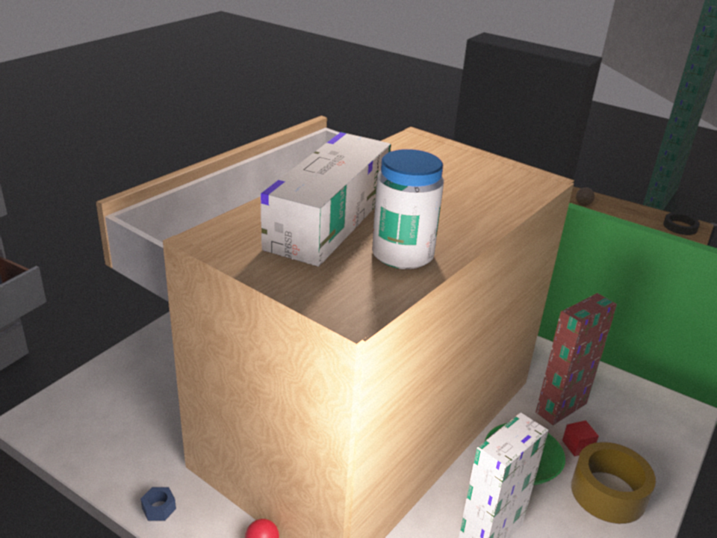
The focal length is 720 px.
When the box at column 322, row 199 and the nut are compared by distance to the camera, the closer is the box.
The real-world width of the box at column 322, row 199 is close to 3.9 in.
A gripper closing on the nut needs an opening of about 1.7 in.
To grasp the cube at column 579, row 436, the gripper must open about 1.8 in.
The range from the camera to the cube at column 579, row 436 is 41.6 in.
